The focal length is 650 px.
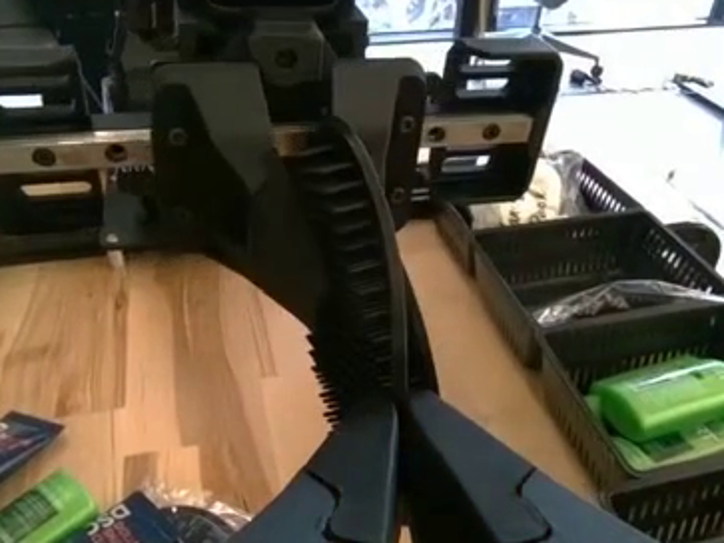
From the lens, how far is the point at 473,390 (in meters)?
0.431

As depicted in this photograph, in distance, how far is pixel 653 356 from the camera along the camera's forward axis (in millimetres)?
432

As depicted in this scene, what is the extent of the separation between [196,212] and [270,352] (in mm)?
279

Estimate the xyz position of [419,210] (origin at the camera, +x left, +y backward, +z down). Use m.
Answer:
(-0.054, -0.610, -0.056)

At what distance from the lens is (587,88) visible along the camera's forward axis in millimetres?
3275

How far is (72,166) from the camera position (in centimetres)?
18.5

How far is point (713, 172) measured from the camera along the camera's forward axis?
2587 mm

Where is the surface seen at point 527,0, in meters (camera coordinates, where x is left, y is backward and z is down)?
(-0.832, -3.336, -1.359)

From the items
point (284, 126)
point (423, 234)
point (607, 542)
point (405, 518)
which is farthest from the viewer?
point (423, 234)

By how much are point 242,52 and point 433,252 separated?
0.388 meters

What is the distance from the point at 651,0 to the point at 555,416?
3.823m

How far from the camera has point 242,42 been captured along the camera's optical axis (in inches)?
7.54

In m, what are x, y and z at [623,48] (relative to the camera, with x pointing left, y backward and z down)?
(-1.402, -3.559, -1.192)

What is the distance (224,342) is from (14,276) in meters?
0.194

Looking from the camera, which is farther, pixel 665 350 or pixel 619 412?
pixel 665 350

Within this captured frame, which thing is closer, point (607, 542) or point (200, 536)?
point (607, 542)

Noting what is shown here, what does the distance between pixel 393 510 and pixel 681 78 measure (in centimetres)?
372.7

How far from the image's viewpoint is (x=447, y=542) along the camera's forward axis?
0.243ft

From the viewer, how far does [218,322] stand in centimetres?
47.7

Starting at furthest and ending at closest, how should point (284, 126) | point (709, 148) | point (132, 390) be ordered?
point (709, 148), point (132, 390), point (284, 126)

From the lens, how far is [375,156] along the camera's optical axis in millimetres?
180

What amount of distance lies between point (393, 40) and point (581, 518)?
11.517 feet

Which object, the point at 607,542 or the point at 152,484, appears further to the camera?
the point at 152,484
